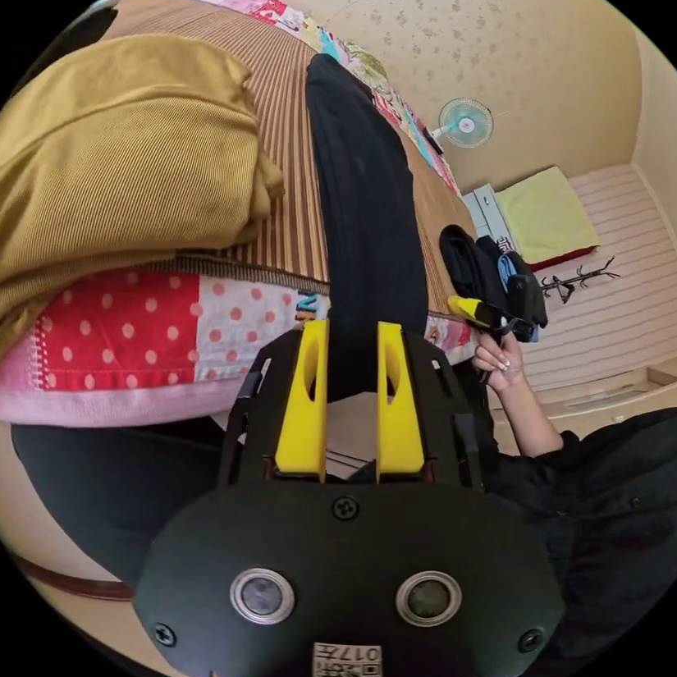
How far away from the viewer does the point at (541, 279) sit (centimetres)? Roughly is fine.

196

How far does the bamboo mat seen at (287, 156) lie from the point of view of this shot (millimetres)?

245

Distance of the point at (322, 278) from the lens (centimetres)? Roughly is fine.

25

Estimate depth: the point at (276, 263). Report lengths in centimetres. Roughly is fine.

21

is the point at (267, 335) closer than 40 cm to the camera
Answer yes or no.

Yes

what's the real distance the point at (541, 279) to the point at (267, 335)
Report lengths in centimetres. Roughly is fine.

303

